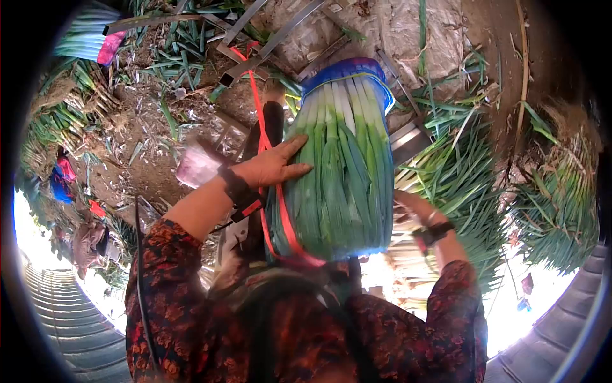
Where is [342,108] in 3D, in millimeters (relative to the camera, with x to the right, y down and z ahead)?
(74, -222, 458)

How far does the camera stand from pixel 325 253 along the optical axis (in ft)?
1.04

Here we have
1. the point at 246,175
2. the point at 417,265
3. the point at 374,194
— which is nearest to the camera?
the point at 246,175

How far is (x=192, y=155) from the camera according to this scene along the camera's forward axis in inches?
24.09

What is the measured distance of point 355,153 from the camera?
1.204 feet

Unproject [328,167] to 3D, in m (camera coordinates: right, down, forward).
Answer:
(0.026, -0.052, 0.350)

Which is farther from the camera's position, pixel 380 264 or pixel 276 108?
pixel 380 264

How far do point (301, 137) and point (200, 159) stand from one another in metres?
0.46

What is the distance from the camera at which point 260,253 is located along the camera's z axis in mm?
414

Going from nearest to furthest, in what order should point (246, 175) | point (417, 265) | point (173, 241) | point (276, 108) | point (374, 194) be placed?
point (173, 241) < point (246, 175) < point (374, 194) < point (276, 108) < point (417, 265)

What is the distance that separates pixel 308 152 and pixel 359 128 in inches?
5.04

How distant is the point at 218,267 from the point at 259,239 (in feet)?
0.41

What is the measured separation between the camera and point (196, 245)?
0.25 meters

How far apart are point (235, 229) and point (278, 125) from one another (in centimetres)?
44.0

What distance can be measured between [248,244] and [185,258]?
0.20 meters

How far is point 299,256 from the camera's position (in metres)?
0.34

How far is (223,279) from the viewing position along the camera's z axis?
36.3 centimetres

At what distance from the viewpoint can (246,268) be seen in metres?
0.40

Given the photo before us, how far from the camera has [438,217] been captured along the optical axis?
1.237ft

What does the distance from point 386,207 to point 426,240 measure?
0.15 metres

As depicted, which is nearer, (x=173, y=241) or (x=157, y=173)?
(x=173, y=241)

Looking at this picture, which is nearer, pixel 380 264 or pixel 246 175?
pixel 246 175

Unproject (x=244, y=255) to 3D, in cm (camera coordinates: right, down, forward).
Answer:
(-15.5, 13.2, 40.7)
